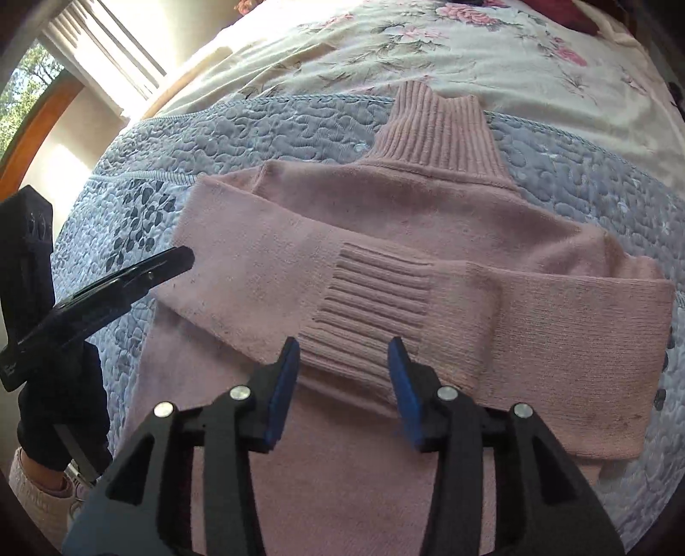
Does the camera see the spot at (x=263, y=89) at a greater distance than the spot at (x=168, y=292)? -> Yes.
Estimate the distance that separates the spot at (x=263, y=89) and the spot at (x=524, y=295). Report lengths in meters. Roughly is fine. -> 0.45
From the camera's point of view, is the spot at (x=152, y=305) or the spot at (x=524, y=295) farther away? -> spot at (x=152, y=305)
